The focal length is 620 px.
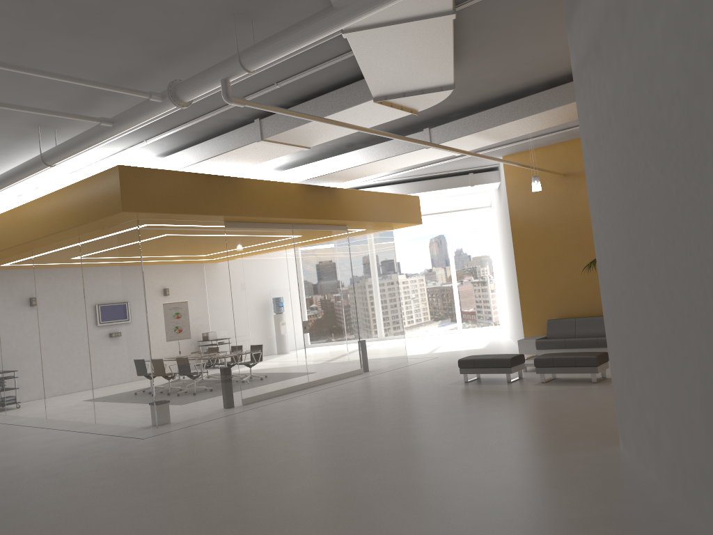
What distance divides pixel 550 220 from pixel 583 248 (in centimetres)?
95

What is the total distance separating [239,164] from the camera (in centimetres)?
1033

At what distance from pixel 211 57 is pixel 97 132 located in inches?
73.2

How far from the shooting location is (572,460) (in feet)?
18.5

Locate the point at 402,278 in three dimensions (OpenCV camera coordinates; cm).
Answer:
(166, 42, 2247)

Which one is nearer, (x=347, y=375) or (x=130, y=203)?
(x=130, y=203)

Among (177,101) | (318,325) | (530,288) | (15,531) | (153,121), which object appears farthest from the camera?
(530,288)

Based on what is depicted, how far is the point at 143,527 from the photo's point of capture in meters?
5.06

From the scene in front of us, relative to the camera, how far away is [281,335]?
11820 millimetres

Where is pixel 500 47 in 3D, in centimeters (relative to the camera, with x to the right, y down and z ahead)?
(175, -267, 750)

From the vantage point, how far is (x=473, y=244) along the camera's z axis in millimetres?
22090

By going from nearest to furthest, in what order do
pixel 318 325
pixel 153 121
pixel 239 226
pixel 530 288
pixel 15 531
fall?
pixel 15 531
pixel 153 121
pixel 239 226
pixel 318 325
pixel 530 288

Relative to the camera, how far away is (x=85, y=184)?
31.6 ft

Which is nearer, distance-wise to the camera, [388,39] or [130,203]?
[388,39]

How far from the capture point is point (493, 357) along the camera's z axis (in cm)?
1043

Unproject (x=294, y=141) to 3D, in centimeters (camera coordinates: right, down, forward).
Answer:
(-92, -189, 926)

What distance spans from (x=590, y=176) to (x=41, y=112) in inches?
227

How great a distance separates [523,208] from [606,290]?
836cm

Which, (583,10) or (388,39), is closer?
(583,10)

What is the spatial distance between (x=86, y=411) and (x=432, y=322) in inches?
535

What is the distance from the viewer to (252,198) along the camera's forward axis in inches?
432

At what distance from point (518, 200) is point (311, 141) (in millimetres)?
6263

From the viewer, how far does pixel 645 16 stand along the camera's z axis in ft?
12.7
